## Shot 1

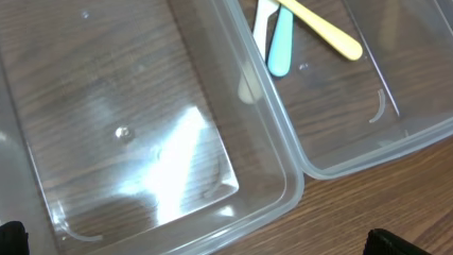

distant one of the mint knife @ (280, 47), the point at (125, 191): the mint knife @ (280, 47)
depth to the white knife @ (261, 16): 347 millimeters
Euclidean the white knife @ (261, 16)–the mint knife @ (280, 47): 38 millimeters
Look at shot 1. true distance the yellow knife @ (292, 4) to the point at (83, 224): 282 millimeters
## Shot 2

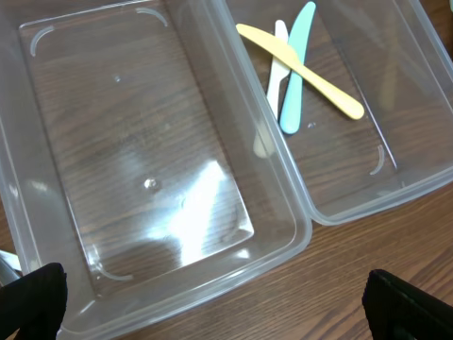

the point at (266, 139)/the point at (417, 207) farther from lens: the point at (417, 207)
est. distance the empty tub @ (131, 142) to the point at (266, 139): 148 millimeters
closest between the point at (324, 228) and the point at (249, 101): the point at (249, 101)
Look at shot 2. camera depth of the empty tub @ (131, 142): 308 millimeters
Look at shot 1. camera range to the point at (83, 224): 276 millimeters
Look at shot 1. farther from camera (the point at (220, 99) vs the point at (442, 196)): the point at (442, 196)
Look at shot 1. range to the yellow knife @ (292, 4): 347 millimeters
